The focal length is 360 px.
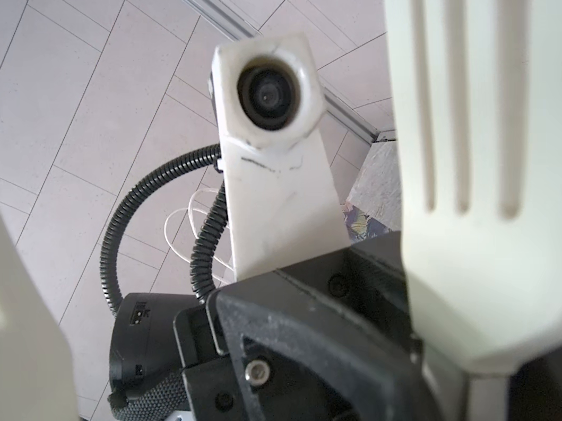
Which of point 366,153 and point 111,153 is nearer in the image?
point 111,153

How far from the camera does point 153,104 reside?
28.87 inches

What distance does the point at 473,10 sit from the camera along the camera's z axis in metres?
0.044

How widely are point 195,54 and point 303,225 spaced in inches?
27.24

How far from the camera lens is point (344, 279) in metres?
0.123

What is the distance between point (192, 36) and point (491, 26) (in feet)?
2.557

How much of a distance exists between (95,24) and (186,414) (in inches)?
27.07

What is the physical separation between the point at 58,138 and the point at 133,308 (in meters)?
0.627

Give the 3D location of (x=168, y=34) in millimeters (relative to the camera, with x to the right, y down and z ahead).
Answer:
(-214, -307, 728)

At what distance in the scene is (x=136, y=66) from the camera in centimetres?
71.7

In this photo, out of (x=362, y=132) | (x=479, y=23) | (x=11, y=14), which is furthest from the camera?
(x=362, y=132)

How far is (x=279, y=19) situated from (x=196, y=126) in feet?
0.813

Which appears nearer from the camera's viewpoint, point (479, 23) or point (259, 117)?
point (479, 23)

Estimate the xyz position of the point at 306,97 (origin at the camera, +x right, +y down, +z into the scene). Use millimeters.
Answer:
(9, -35, 128)

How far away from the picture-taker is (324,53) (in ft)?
2.286

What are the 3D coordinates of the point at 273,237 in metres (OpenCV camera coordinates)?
(-0.003, 0.011, 0.140)

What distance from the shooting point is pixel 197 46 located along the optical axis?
745mm

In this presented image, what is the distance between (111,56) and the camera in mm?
703

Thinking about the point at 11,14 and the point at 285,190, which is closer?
the point at 285,190

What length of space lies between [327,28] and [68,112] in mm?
483

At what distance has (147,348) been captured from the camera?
18.4cm

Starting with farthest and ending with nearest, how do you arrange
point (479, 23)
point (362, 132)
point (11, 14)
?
point (362, 132)
point (11, 14)
point (479, 23)

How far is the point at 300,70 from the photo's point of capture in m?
0.127
